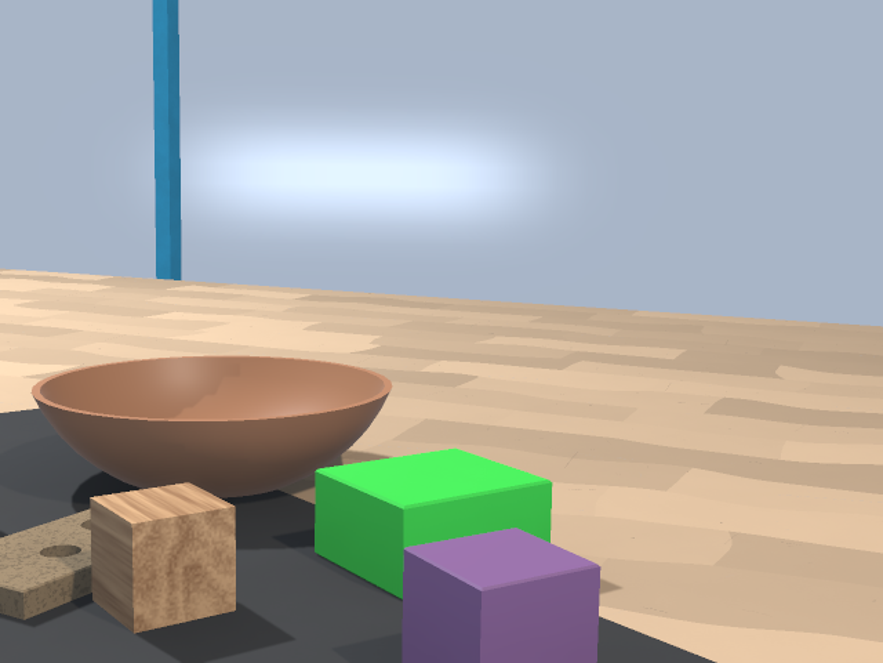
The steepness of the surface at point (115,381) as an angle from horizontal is 62°.
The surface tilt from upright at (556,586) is 0°.
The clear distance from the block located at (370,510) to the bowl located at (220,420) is 1.5 in.
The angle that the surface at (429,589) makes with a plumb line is 0°.
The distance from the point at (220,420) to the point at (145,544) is 3.7 in.
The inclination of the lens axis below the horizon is 8°.
